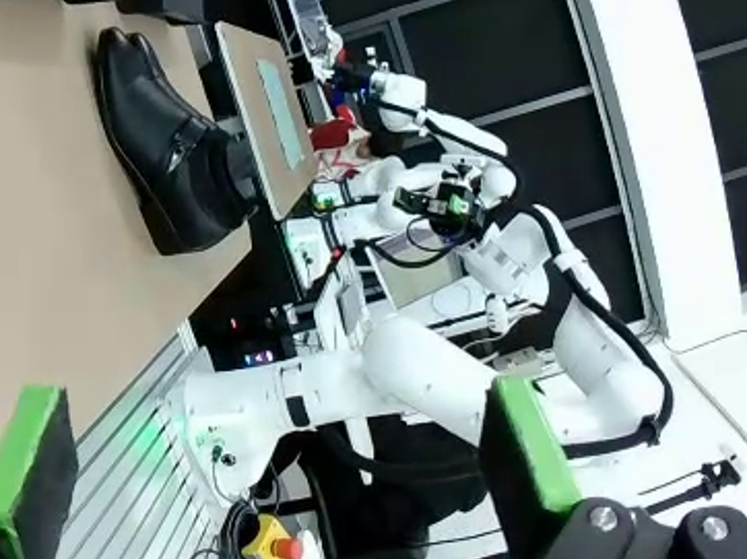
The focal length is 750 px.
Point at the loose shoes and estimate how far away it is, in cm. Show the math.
Pixel: (166, 139)
Edge pixels: (117, 156), (207, 115)
Apparent span = sqrt((207 - 117)^2 + (156 - 115)^2) = 99 px
True span: about 11.2 cm
Depth = focal length * true span / apparent span = 750 * 11.2 / 99 = 84.8 cm
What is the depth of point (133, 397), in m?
0.960
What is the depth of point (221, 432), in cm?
107.0
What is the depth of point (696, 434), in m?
3.264
